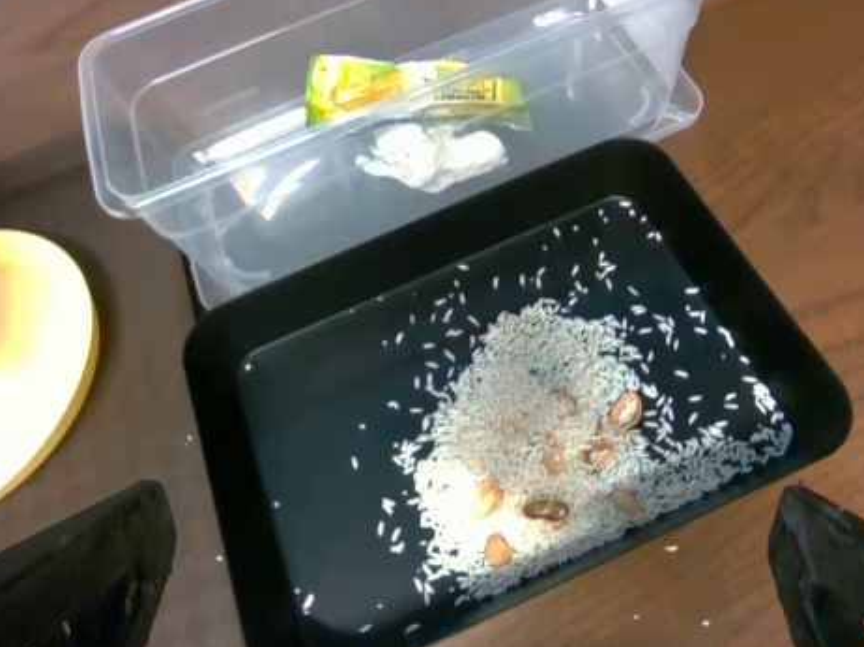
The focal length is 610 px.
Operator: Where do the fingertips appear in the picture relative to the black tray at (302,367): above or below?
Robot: below
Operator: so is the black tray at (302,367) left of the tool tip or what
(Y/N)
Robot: Y
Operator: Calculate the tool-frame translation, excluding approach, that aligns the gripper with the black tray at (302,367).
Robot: left by 0.089 metres and down by 0.091 metres
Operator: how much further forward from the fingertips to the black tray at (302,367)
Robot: 0.215 metres
